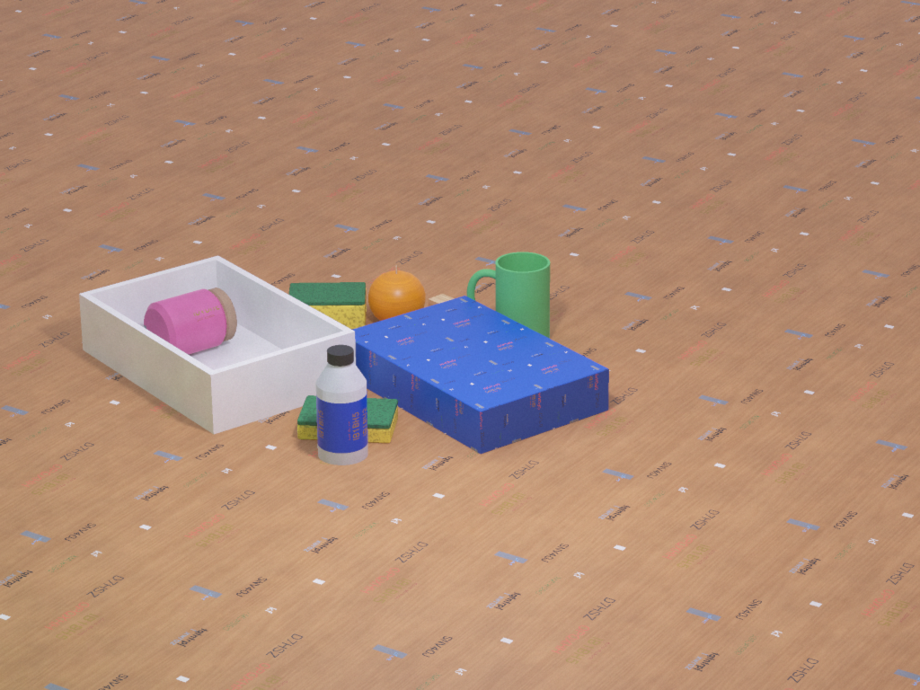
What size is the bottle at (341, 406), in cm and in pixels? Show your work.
True span ≈ 13.6 cm
Opposite edges: (340, 345), (343, 464)
Apparent span = √((343 - 340)² + (464 - 345)²) = 119 px
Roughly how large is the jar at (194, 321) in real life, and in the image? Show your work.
True span ≈ 10.2 cm
Opposite edges: (154, 333), (234, 310)
Apparent span = √((234 - 154)² + (333 - 310)²) = 83 px
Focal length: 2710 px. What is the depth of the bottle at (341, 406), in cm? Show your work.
Distance from the camera = focal length · true span / apparent span = 2710 · 13.6 / 119 = 309.7 cm
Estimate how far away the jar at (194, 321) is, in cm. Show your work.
Distance from the camera = focal length · true span / apparent span = 2710 · 10.2 / 83 = 333.0 cm
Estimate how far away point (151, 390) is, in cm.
321.3
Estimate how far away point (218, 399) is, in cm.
310.3
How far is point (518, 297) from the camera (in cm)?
329.6
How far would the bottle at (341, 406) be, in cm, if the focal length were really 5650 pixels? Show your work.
Distance from the camera = focal length · true span / apparent span = 5650 · 13.6 / 119 = 645.7 cm
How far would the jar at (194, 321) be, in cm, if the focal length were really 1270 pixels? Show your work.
Distance from the camera = focal length · true span / apparent span = 1270 · 10.2 / 83 = 156.1 cm
